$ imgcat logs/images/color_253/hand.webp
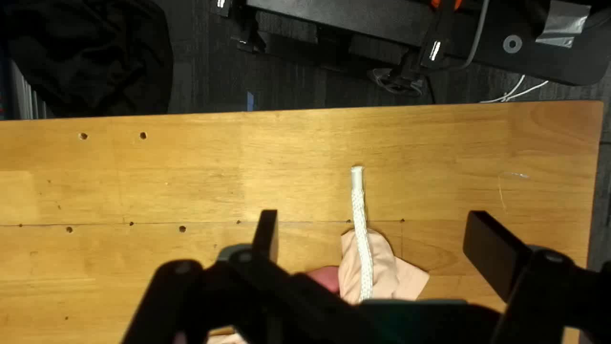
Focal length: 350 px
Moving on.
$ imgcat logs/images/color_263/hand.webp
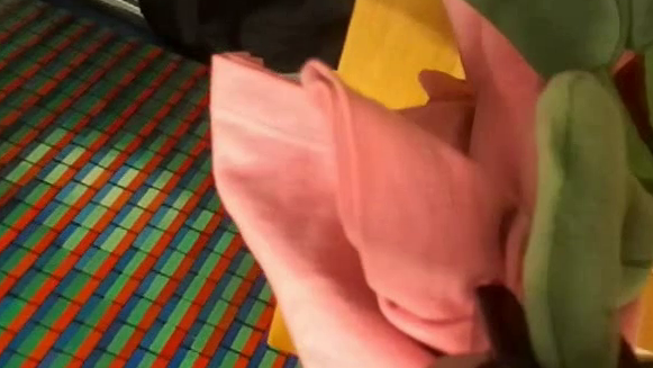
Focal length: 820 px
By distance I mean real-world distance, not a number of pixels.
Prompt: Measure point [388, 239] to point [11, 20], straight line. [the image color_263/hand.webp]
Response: 1317 millimeters

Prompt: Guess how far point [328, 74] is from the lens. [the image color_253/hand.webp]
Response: Approximately 1160 millimeters.

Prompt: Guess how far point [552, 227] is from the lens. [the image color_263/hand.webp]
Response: That's 142 millimeters.

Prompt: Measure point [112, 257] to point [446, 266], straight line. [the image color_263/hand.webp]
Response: Roughly 915 millimeters in a straight line.

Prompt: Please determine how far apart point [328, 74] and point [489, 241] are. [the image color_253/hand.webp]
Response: It comes to 1081 millimeters.

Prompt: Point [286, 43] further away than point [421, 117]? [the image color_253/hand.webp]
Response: yes

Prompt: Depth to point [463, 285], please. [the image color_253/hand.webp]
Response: 453 millimeters from the camera.

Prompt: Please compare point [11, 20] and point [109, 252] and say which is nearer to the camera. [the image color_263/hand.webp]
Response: Point [109, 252] is closest.

